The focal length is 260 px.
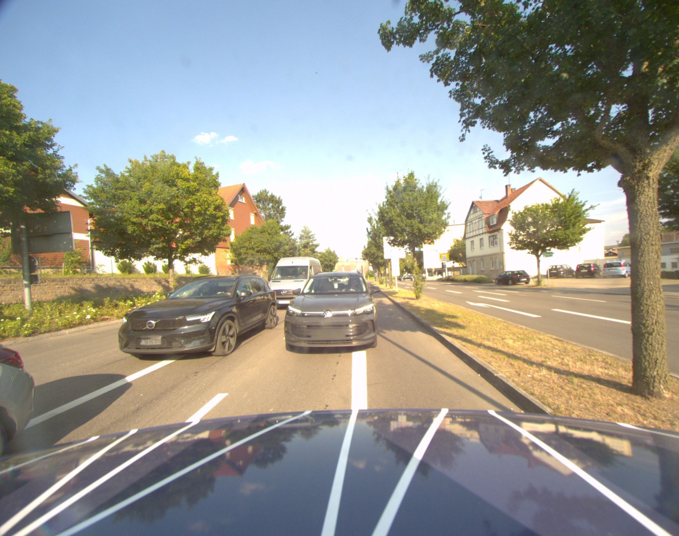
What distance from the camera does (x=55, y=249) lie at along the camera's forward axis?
9.98 metres

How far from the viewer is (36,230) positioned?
1010 cm

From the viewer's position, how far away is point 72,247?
9.92 meters

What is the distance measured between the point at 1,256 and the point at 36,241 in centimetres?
1163

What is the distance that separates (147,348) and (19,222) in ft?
28.0

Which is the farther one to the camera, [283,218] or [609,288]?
[283,218]

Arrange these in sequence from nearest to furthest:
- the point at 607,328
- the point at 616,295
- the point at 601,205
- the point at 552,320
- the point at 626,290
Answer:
the point at 607,328 → the point at 552,320 → the point at 616,295 → the point at 626,290 → the point at 601,205

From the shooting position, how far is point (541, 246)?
67.4 ft

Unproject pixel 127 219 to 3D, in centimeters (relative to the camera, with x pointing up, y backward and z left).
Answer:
(246, -1436, 1079)

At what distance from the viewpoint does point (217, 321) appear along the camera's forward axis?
5.14 meters

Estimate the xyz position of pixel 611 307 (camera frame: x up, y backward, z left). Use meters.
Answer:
(-1.59, -10.02, -11.04)

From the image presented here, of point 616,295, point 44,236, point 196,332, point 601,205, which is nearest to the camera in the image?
point 196,332

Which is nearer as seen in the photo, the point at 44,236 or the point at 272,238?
the point at 44,236

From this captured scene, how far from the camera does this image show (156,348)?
4630 mm

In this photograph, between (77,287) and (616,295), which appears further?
(77,287)

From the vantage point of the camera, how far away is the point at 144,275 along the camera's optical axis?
81.3 ft

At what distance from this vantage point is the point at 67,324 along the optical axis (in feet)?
29.1

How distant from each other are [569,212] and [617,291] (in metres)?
6.66

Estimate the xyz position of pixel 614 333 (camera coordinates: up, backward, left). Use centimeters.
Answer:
(-160, -597, -670)

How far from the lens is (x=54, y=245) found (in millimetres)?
9981

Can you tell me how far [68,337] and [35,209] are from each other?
173 inches

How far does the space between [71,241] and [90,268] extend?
51.5 ft

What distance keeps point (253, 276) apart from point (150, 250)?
67.7 ft
